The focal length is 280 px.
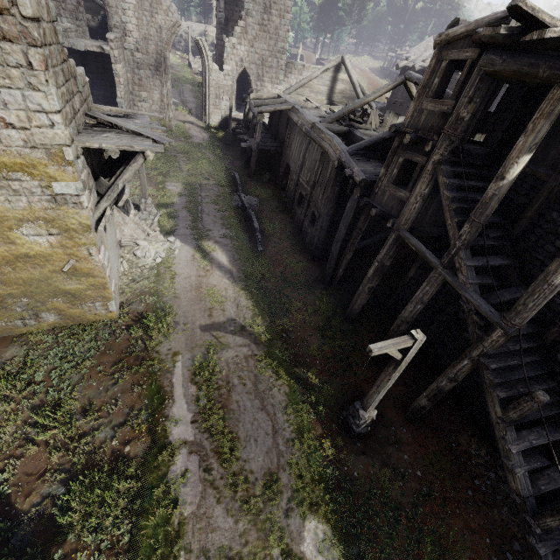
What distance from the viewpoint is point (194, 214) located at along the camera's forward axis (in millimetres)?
17406

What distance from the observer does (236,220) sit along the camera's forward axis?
17922 mm

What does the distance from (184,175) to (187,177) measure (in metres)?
0.40

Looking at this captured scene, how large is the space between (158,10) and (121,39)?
403 centimetres

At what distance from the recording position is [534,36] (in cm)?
545

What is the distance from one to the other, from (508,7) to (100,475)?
14.8 m

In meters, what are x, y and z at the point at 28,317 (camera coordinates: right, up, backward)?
(-8.82, -1.30, -9.81)

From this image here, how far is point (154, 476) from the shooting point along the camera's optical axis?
7672 millimetres

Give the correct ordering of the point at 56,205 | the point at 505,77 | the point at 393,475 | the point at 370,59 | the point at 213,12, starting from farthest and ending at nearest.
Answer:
the point at 370,59
the point at 213,12
the point at 393,475
the point at 56,205
the point at 505,77

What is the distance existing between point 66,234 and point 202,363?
19.8 feet

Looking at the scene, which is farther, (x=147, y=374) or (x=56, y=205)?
(x=147, y=374)

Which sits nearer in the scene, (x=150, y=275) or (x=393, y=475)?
(x=393, y=475)

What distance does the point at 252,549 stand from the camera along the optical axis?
22.5 ft

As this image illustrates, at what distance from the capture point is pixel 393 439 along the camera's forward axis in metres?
9.41

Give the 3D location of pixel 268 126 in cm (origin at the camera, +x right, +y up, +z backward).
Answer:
(-112, 1452, -2647)

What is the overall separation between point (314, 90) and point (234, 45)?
30.9 ft

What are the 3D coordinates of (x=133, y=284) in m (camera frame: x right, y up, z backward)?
(-6.62, -0.22, -12.66)

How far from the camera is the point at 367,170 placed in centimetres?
1265

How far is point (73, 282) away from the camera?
9.57 metres

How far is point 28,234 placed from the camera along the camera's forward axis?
8.17 meters

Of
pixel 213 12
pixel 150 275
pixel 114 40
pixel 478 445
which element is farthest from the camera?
pixel 213 12

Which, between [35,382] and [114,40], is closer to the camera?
[35,382]

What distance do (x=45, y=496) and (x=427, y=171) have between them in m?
14.3
